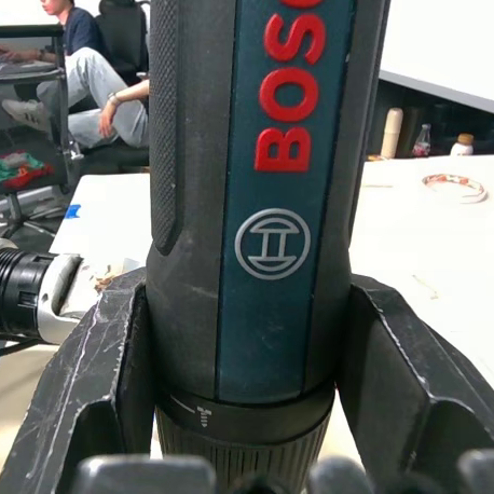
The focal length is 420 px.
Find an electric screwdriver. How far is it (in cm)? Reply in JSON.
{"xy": [261, 83], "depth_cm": 5.8}
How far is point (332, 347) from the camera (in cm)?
7.9
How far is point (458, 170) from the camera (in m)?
0.723
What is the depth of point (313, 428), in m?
0.083
